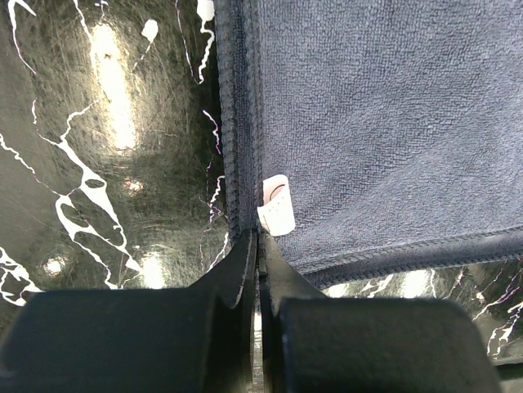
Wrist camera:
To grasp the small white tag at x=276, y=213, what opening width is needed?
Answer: 1.6cm
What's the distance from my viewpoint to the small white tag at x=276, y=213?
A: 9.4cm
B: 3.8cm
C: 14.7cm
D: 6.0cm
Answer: C
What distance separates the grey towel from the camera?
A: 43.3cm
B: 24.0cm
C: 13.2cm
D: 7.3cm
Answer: C
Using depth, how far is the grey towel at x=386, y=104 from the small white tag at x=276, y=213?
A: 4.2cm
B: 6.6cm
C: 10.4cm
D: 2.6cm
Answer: B
